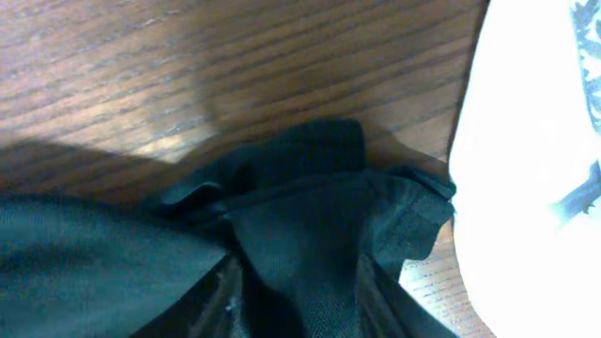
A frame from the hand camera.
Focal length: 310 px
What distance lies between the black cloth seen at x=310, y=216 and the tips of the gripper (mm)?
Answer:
about 21 mm
